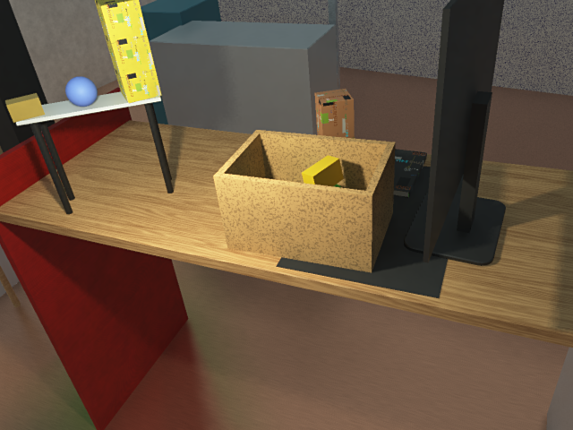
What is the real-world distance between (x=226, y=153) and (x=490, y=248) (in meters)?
0.741

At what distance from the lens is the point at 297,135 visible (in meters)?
1.064

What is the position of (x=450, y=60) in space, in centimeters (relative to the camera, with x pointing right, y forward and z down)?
(19.8, 61.0, -18.6)

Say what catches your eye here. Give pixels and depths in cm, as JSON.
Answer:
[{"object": "monitor", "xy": [461, 140], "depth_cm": 83.6}, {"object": "block", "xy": [24, 107], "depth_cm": 107.0}, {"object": "ball", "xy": [81, 91], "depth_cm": 107.2}]

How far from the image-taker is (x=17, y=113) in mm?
1069

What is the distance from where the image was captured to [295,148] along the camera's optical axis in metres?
1.079

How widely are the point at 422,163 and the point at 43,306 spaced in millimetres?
1096

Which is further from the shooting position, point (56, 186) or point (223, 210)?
point (56, 186)

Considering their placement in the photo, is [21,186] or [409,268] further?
[21,186]

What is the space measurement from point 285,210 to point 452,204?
0.387 m

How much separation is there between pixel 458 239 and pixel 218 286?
1.506m

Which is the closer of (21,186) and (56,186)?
(56,186)

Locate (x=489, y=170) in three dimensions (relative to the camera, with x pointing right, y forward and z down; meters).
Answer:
(0.483, 1.207, -0.106)

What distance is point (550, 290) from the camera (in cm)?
87.0

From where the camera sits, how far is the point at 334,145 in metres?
1.041

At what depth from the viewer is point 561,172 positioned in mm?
1172

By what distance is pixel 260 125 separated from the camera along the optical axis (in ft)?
8.508

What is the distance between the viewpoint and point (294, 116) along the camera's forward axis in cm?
248.3
